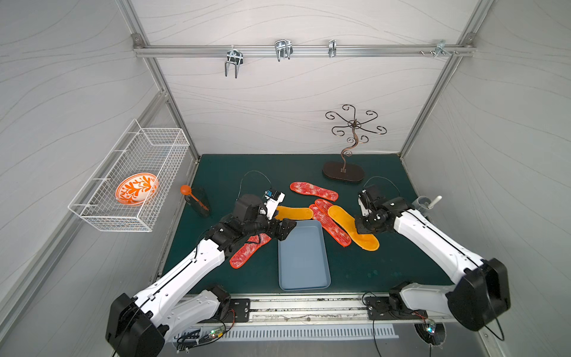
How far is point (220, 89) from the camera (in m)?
0.975
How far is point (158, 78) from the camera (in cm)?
89.9
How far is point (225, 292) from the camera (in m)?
0.683
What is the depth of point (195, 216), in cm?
97.3
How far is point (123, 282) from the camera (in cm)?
72.5
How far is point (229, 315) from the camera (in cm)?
73.7
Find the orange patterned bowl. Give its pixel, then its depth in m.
(136, 189), 0.675 m
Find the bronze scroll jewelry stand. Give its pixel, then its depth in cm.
(338, 170), 115.4 cm
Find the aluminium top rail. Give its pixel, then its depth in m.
(139, 51), 0.790 m
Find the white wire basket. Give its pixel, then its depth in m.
(128, 192), 0.658 m
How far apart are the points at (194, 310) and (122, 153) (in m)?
0.524
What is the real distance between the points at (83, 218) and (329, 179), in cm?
94.2
